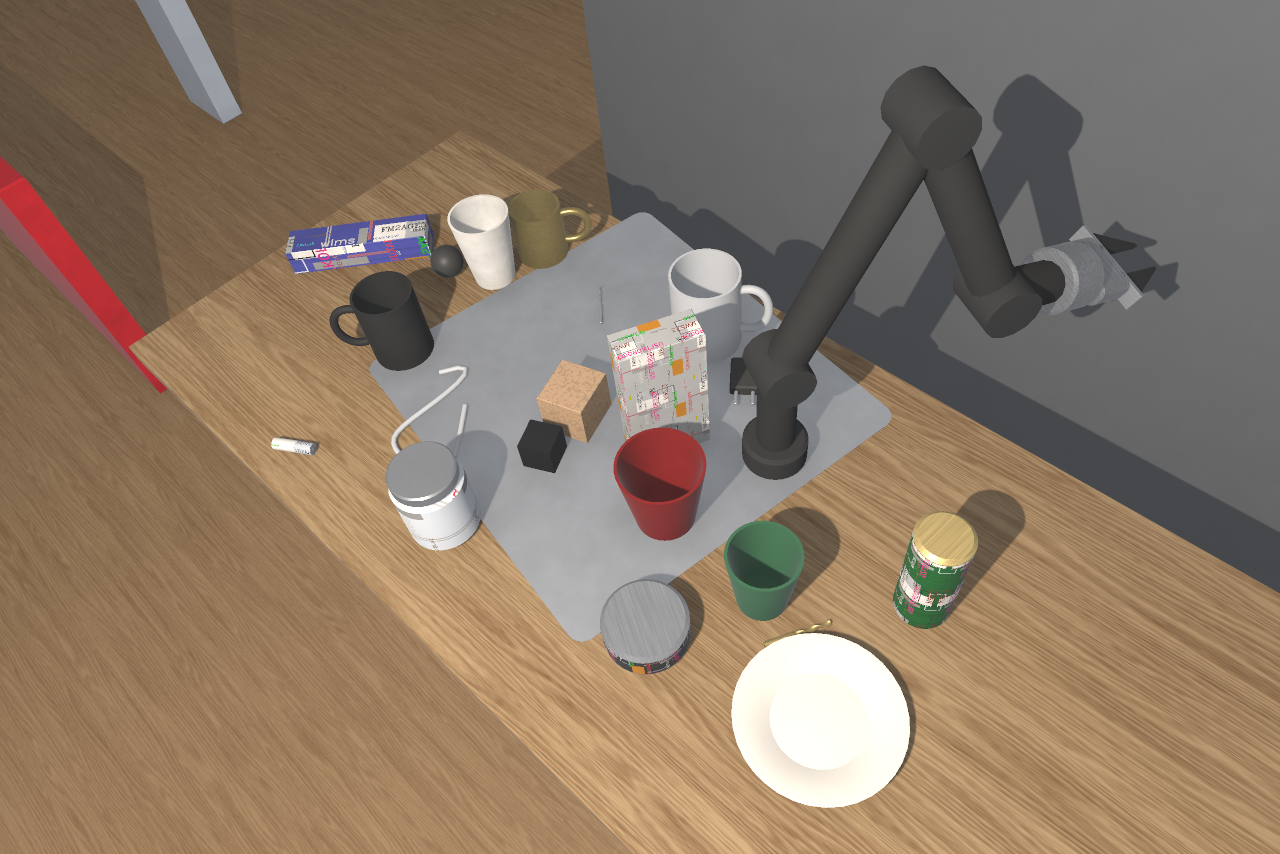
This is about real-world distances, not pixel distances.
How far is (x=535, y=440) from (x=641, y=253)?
13.60 inches

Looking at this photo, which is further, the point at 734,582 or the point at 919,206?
the point at 919,206

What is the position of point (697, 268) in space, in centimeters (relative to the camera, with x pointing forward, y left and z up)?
(105.4, -6.7, 18.5)

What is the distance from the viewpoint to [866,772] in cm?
77.1

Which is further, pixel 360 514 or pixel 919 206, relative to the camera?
pixel 919 206

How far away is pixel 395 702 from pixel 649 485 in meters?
1.057

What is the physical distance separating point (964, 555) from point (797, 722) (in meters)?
0.211

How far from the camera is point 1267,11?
2.661ft

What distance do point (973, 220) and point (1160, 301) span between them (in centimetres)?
49.2

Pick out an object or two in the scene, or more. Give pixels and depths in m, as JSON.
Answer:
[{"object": "can", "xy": [934, 568], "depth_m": 0.758}]

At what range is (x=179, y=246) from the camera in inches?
104.43

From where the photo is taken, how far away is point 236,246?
2630mm

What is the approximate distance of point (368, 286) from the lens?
1.077 meters

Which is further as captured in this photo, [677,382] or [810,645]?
[677,382]

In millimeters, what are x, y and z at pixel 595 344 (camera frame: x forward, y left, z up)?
(1105, 54, 101)

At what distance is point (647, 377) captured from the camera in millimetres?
885

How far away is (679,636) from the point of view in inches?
32.78

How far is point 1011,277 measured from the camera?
30.56 inches
